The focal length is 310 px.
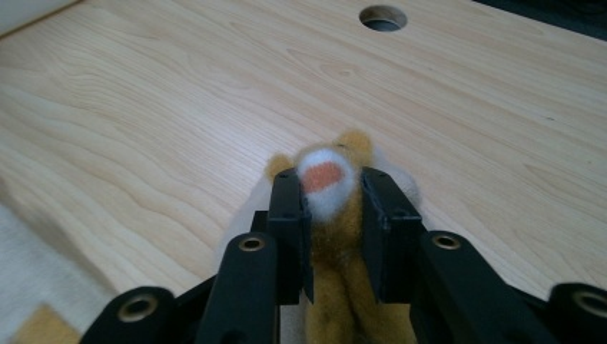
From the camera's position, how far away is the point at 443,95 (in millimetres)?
264

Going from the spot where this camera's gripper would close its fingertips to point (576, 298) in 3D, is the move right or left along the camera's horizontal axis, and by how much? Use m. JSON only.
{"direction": "right", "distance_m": 0.040}

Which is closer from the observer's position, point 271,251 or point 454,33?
point 271,251

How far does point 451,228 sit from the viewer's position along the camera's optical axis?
0.199 m

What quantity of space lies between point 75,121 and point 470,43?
36.1 centimetres

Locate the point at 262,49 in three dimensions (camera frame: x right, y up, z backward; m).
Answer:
(-0.038, 0.117, -0.294)

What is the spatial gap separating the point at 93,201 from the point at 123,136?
0.056 meters

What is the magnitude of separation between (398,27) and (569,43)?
16.4 cm

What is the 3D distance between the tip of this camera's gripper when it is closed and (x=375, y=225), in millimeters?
35

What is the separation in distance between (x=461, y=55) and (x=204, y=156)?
0.253 metres

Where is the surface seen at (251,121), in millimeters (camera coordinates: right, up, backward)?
(-40, 41, -246)

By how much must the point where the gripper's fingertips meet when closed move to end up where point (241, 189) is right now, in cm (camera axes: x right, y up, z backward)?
(-5.1, -0.3, -10.1)

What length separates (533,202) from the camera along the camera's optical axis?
210 mm

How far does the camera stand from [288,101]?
0.258 m

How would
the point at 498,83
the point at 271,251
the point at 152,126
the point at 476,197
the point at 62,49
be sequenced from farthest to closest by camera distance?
the point at 62,49, the point at 498,83, the point at 152,126, the point at 476,197, the point at 271,251

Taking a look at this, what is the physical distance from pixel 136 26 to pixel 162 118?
13.7 centimetres

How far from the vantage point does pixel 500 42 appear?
30.5 cm

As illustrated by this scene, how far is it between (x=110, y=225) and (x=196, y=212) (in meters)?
0.054

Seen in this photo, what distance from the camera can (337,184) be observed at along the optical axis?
3.70 inches

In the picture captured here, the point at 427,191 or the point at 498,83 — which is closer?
the point at 427,191

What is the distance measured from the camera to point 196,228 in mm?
197

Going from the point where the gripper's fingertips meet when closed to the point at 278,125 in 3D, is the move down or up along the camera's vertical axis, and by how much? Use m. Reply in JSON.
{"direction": "up", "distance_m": 0.045}

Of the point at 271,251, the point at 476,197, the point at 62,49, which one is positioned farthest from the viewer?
the point at 62,49

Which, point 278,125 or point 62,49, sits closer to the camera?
point 278,125

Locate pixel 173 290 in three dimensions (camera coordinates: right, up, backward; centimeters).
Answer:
(-7.3, -6.7, -17.7)

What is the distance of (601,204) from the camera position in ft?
0.690

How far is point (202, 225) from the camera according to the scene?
19.8cm
